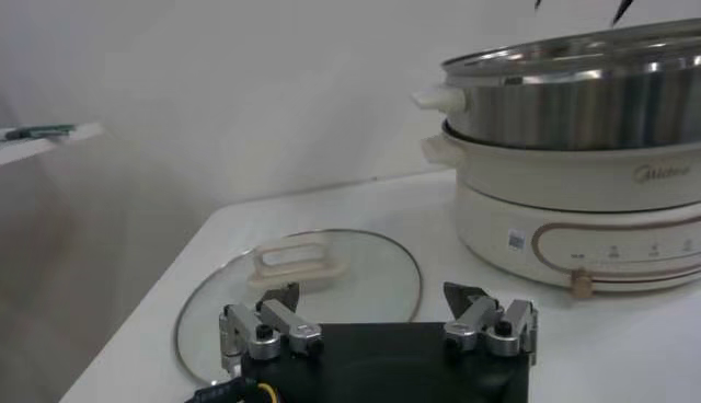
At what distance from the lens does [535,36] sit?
2.051 feet

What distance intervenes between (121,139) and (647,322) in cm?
82.9

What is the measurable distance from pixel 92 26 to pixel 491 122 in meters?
0.677

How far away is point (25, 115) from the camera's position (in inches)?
26.22

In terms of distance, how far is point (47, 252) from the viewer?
775 millimetres

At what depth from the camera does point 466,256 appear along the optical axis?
0.437 m

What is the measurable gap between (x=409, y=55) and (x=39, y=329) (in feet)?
3.424

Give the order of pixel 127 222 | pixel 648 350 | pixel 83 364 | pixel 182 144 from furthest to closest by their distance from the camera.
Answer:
pixel 83 364 > pixel 127 222 > pixel 182 144 > pixel 648 350

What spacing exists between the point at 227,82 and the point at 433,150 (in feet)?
1.403

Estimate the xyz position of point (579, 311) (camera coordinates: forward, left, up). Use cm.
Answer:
(32.9, -20.8, -9.8)

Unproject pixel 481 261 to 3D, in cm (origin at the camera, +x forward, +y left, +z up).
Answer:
(42.3, -15.0, -6.6)

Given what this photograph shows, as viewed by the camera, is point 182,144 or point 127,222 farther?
point 127,222

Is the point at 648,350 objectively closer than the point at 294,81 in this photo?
Yes

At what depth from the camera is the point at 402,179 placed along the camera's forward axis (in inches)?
27.97

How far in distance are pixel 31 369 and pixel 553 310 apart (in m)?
1.197

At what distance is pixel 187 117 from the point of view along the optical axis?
0.672m

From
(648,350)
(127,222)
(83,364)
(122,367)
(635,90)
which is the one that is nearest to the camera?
(635,90)

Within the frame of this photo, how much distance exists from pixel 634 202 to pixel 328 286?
0.308 m

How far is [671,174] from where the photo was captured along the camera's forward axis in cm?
27.8

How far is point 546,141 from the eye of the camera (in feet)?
0.978

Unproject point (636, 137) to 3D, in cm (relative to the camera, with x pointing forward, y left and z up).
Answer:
(26.8, -21.3, 5.1)

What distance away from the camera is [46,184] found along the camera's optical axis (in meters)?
0.717

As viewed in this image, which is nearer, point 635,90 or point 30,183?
point 635,90
